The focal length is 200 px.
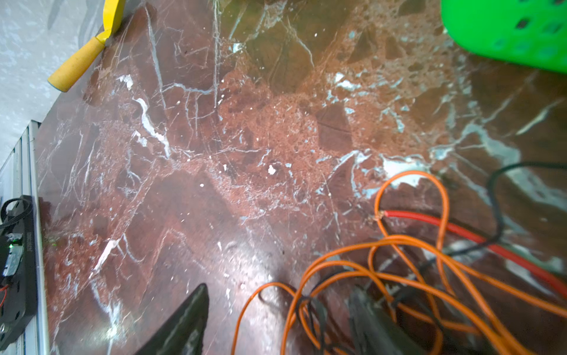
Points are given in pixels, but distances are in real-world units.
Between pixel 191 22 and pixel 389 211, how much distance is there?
278 mm

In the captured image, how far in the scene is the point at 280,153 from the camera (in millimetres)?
140

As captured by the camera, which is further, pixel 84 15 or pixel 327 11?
pixel 84 15

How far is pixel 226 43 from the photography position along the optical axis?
0.640ft

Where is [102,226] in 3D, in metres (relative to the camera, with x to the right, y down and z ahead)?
(-0.188, 0.048, 0.217)

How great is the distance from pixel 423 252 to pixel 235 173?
122 mm

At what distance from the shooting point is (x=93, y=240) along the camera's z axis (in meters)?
0.218

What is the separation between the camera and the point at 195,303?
0.079 metres

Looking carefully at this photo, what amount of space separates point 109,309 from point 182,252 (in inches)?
3.86

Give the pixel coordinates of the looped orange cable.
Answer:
(411, 245)

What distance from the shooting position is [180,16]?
0.249 m

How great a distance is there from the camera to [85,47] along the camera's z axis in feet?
1.072

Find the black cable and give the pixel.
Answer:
(494,205)

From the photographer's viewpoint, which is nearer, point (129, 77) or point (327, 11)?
point (327, 11)

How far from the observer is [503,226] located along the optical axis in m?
0.084

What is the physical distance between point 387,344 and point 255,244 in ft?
0.280

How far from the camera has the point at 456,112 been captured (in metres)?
0.100

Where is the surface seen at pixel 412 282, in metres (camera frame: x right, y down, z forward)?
(0.060, 0.042, 0.087)

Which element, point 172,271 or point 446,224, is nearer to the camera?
point 446,224
